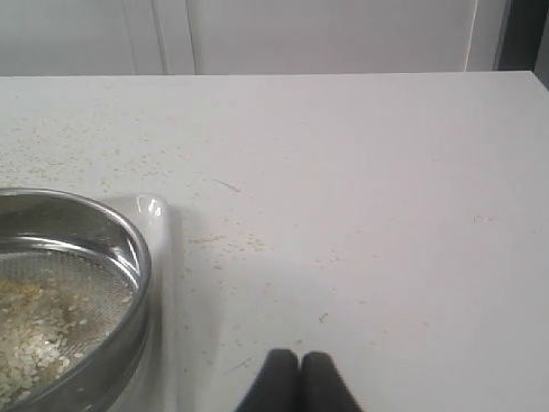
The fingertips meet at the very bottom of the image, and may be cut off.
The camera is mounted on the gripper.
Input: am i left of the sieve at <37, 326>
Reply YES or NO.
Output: NO
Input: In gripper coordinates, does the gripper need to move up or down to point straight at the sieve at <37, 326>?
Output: To aim directly at the sieve at <37, 326>, the end effector must shift, in its own frame, down.
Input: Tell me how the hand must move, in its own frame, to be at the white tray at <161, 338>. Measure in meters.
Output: The gripper should go 0.083 m left, 0.102 m down and 0.201 m forward.
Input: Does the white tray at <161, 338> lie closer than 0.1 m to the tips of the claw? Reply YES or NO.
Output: NO
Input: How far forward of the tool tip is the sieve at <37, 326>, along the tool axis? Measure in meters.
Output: Roughly 0.211 m ahead of the tips.
